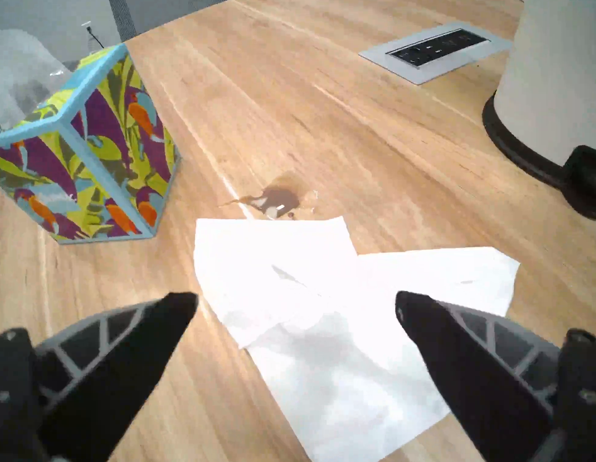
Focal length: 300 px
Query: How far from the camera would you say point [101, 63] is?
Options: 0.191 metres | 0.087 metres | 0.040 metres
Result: 0.191 metres
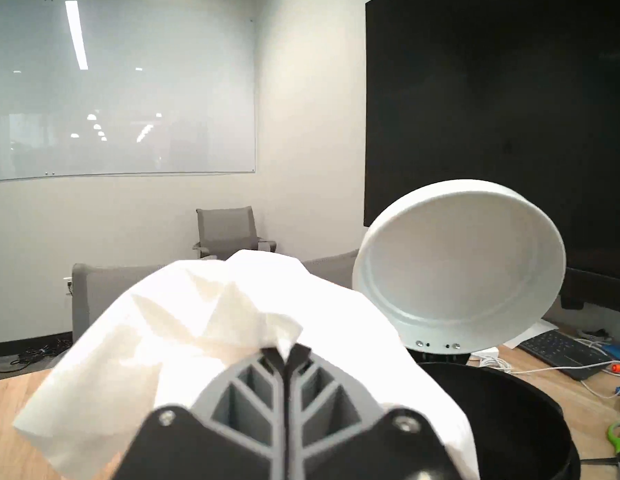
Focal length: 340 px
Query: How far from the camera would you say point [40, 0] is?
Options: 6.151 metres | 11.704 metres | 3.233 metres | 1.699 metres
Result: 1.699 metres
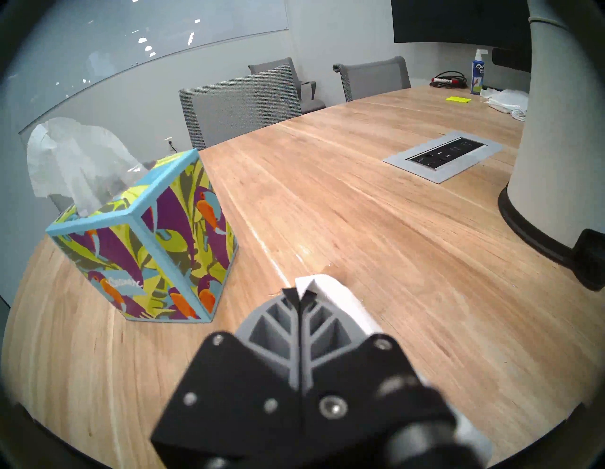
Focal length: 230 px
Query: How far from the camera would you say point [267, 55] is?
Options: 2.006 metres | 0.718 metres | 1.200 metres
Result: 2.006 metres
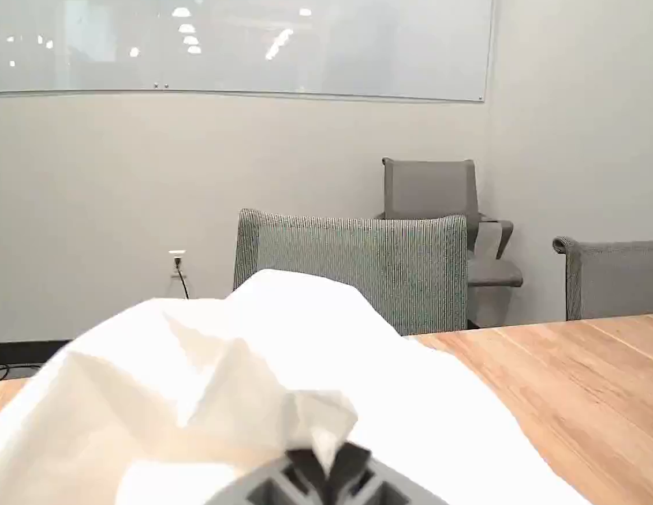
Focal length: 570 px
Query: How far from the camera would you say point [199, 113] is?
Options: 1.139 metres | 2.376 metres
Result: 2.376 metres
